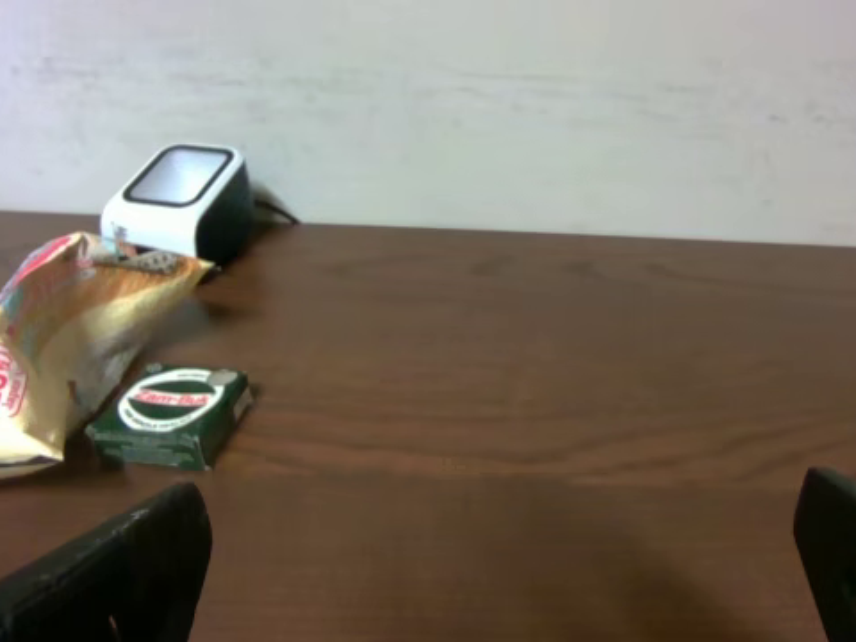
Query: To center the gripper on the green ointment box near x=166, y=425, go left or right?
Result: left
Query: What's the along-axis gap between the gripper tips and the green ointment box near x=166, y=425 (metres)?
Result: approximately 0.188 metres
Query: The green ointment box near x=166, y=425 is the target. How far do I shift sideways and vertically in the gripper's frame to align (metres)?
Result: left 0.177 metres, down 0.112 metres
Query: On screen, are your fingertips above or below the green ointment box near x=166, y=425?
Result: below
